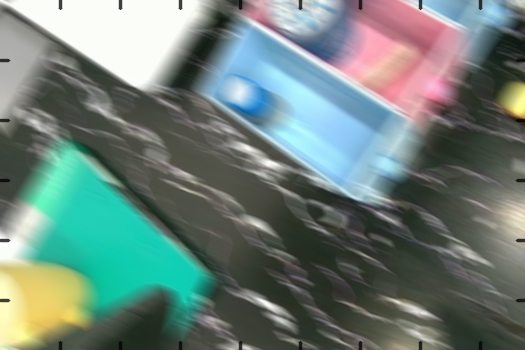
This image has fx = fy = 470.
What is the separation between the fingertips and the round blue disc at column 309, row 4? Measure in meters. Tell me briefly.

0.310m away.

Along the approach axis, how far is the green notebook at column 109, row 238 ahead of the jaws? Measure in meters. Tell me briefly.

Roughly 0.238m.

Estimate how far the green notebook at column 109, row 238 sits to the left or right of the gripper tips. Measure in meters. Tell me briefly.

0.215m to the left, approximately.

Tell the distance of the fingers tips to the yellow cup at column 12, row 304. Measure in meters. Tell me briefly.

Looks like 0.395m.

